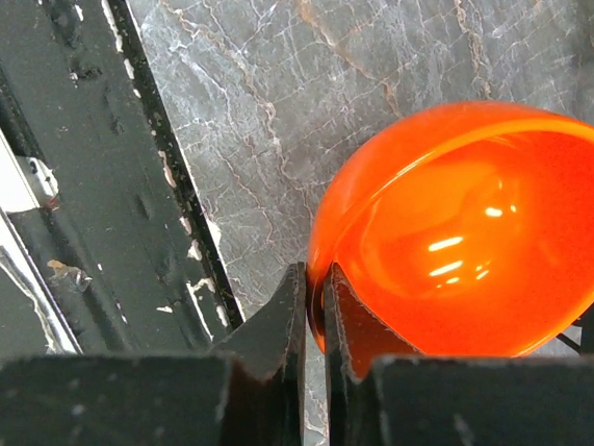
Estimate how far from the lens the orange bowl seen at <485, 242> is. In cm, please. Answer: 17.9 centimetres
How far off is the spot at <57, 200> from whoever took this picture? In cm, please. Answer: 17.1 centimetres
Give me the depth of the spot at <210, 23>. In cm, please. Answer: 16.7 centimetres
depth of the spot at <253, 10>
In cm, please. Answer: 17.0 centimetres
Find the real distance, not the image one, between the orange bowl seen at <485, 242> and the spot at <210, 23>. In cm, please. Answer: 13.6 centimetres
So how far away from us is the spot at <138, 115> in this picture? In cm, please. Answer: 17.0 centimetres
